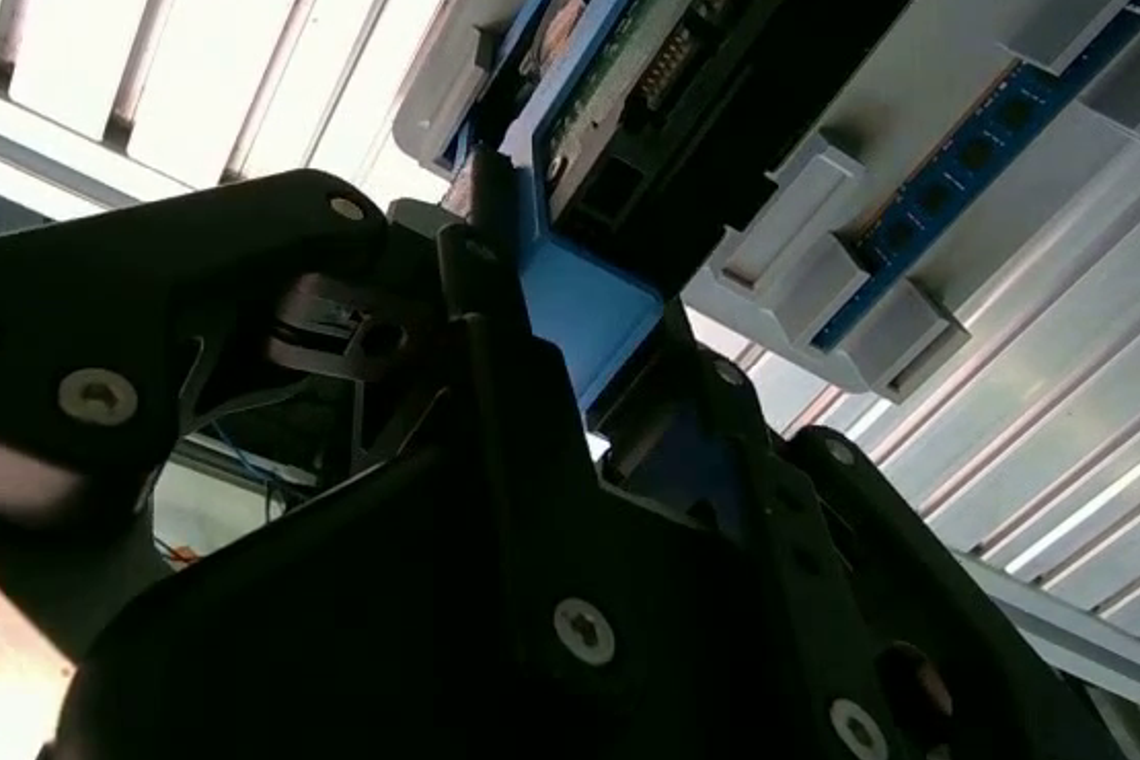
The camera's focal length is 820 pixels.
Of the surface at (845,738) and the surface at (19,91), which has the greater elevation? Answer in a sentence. Of the surface at (845,738) and the surface at (19,91), the surface at (845,738) is higher.
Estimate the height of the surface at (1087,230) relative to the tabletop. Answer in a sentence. Measured up from the tabletop, the surface at (1087,230) is at 0.0 centimetres.
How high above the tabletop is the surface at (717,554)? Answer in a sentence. The surface at (717,554) is 19.6 centimetres above the tabletop.
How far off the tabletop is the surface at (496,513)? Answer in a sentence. The surface at (496,513) is 20.5 centimetres above the tabletop.
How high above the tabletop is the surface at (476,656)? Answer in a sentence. The surface at (476,656) is 21.5 centimetres above the tabletop.
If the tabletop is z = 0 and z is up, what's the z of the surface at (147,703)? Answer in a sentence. Relative to the tabletop, the height of the surface at (147,703) is 22.5 centimetres.
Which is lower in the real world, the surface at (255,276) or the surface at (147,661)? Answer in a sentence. The one that's lower is the surface at (255,276).
